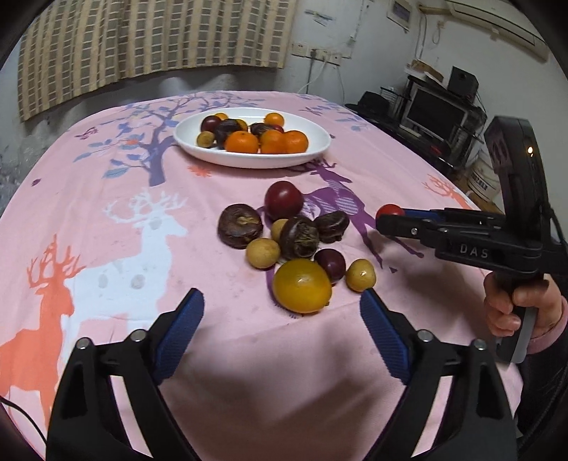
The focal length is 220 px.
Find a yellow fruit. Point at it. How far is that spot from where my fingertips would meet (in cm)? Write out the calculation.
Where the fingertips would meet: at (280, 290), depth ≈ 13.1 cm
Yellow fruit: at (302, 285), depth ≈ 13.8 cm
Forward = object depth - fingertip depth = 13.8 - 13.1 = 0.7 cm
Right of the fingertips ≈ 1.4 cm
Down from the fingertips ≈ -0.1 cm
Total distance = sqrt(forward^2 + right^2 + down^2) = sqrt(0.7^2 + 1.4^2 + (-0.1)^2) = 1.6 cm
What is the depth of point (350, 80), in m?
1.123
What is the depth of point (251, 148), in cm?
26.3
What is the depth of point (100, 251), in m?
0.154
